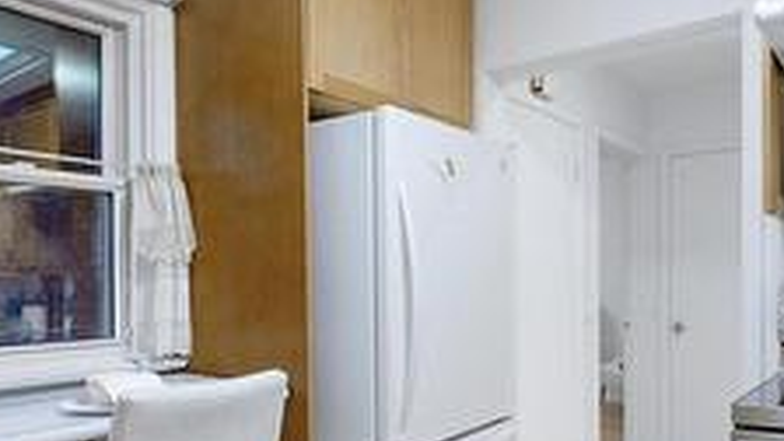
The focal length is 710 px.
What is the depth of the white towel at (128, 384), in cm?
192.6
